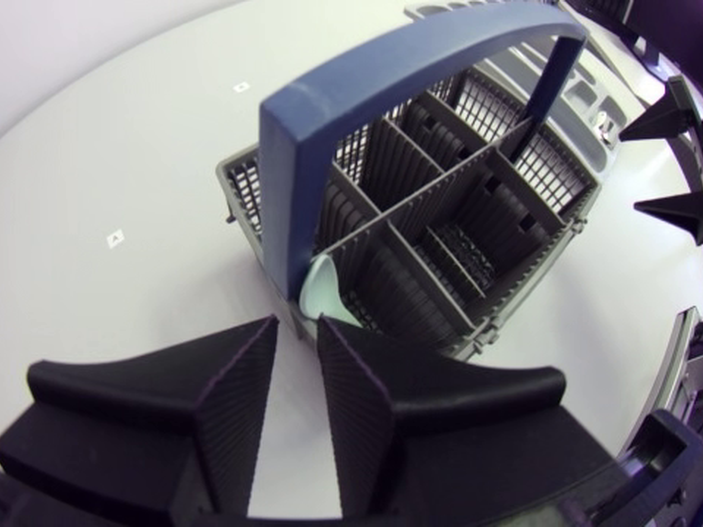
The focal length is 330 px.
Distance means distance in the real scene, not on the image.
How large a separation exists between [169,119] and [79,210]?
0.492 ft

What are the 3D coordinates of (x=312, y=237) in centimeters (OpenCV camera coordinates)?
(-1.2, -0.8, 9.9)

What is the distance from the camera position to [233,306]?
0.249 metres

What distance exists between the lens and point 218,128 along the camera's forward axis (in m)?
0.319

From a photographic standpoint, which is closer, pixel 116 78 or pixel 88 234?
pixel 88 234

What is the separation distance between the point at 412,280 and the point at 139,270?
0.229 m

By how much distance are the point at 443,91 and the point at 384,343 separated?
0.228m

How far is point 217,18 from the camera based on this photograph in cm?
42.2

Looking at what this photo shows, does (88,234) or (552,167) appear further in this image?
(88,234)

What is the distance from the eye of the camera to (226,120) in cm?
32.3

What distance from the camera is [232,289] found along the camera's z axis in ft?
0.835

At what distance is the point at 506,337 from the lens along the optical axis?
10.40 inches

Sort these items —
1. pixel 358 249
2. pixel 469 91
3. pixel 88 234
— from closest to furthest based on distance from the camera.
1. pixel 358 249
2. pixel 469 91
3. pixel 88 234

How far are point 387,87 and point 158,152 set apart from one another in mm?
330

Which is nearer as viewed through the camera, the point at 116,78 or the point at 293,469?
the point at 293,469

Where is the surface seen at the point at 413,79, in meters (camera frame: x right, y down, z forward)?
(0.015, -0.040, 0.065)

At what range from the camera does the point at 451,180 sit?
0.624 feet

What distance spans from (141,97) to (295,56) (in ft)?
0.715

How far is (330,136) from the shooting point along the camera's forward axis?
6.4 cm

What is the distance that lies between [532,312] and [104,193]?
1.456 ft

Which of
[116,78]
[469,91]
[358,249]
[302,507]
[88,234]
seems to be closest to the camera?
[358,249]

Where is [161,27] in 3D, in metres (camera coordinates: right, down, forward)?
(-0.318, -0.418, 0.402)

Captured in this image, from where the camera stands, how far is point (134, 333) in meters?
0.229
